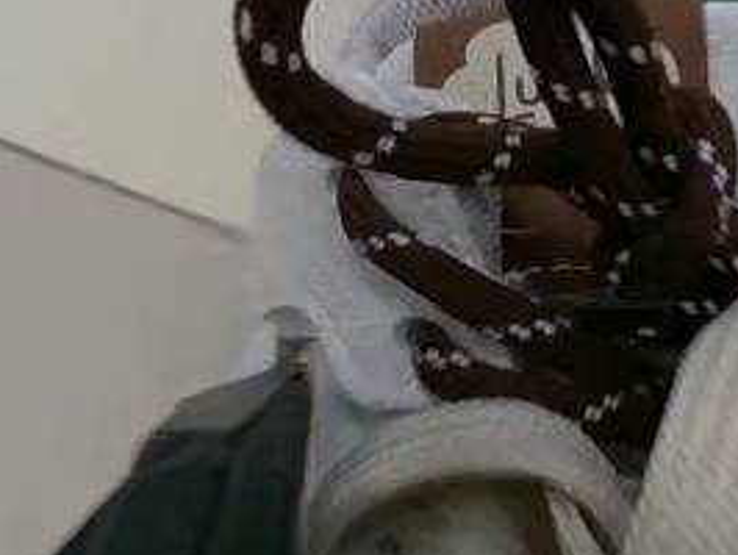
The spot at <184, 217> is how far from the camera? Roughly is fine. Somewhere near 0.28m.
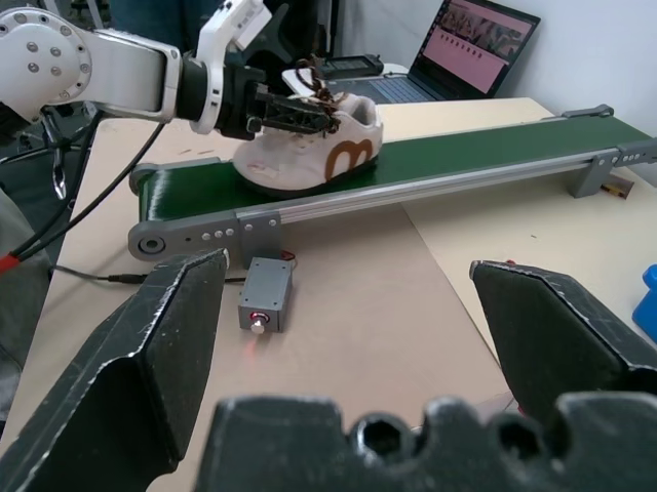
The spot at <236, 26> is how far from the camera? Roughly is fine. Somewhere near 0.33m.
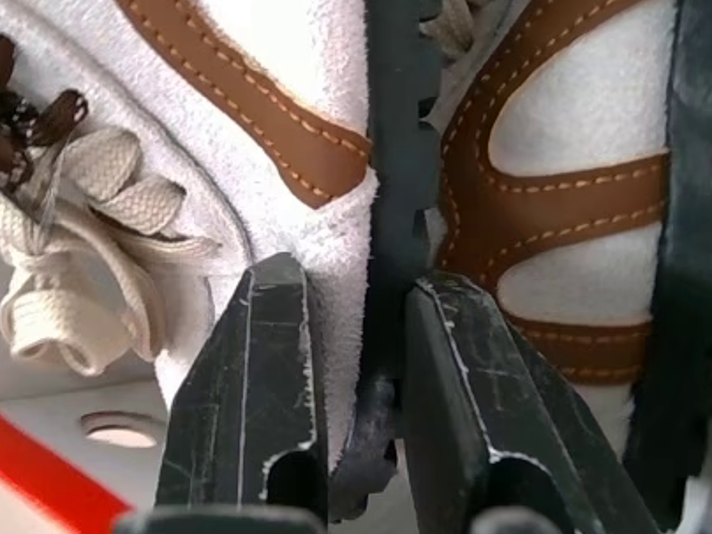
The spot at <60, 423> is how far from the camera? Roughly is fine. Somewhere near 0.19m.
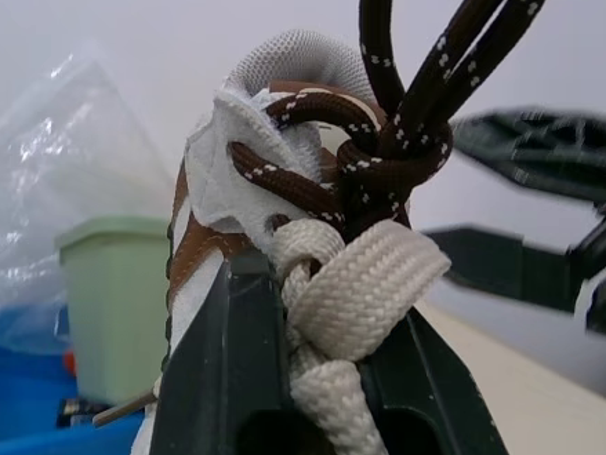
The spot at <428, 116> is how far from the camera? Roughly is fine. Somewhere near 0.07m.
